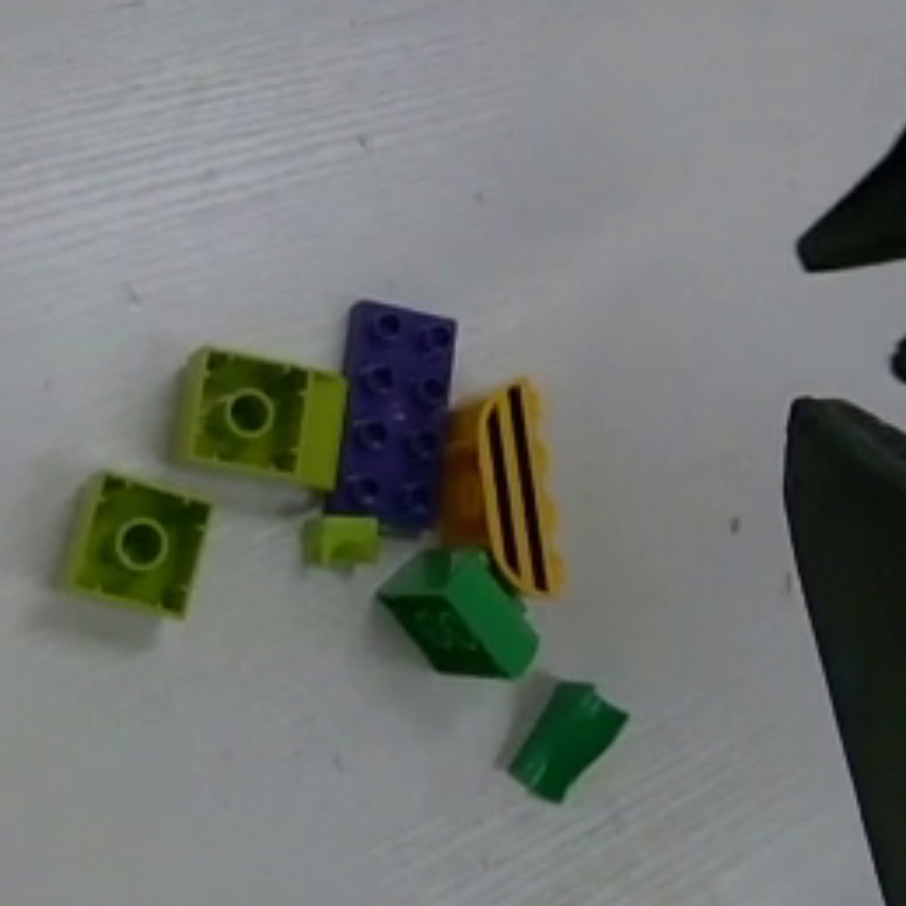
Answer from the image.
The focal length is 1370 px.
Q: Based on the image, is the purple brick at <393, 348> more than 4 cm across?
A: no
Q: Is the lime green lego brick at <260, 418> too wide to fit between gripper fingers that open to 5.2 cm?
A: no
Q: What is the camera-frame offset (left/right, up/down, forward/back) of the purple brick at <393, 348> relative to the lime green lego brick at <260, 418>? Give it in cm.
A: right by 3.6 cm / up by 1.8 cm / forward by 3.0 cm
